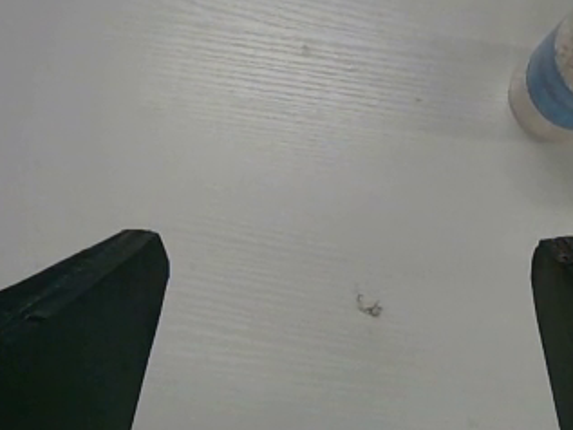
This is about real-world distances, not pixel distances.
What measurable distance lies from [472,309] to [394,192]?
8.4 cm

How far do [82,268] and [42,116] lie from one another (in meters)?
0.343

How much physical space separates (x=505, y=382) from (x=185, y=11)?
0.969ft

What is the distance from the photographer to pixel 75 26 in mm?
442

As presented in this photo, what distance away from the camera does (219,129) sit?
16.96 inches

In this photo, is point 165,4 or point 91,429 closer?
point 91,429

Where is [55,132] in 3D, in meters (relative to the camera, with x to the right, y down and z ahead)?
(-0.136, -0.050, 0.436)

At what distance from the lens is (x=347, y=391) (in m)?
0.414

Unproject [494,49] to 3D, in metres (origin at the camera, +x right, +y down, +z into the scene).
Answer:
(0.130, -0.104, 0.427)

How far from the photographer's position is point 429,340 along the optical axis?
1.357 ft

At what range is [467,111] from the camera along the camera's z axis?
1.392ft

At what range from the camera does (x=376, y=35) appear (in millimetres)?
431

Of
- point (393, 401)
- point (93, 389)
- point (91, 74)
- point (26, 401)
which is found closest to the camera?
point (26, 401)

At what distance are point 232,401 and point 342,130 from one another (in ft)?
0.558

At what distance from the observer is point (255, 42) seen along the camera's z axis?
1.426 ft

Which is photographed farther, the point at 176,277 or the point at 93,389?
the point at 176,277

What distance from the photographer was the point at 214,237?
16.75 inches

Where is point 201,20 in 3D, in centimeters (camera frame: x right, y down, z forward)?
(-5.2, -12.0, 43.8)

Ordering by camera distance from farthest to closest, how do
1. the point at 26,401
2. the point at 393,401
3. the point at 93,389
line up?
the point at 393,401 → the point at 93,389 → the point at 26,401

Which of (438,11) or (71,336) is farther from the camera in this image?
(438,11)

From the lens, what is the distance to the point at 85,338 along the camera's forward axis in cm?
11.4

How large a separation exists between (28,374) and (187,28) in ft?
1.209

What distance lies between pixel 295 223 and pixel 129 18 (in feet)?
0.533
